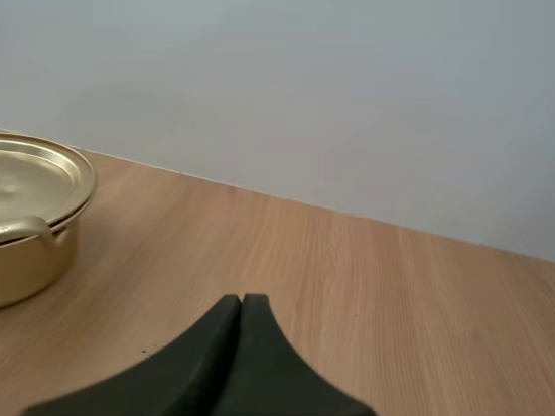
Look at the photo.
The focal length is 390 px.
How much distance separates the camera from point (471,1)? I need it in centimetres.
36.6 centimetres.
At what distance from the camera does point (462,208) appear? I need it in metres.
0.471 metres.
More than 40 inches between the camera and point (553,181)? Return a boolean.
False
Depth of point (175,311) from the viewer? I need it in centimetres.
31.1 centimetres.
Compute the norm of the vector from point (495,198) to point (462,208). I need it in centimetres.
3.7 centimetres.
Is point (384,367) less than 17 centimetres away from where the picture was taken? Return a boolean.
False
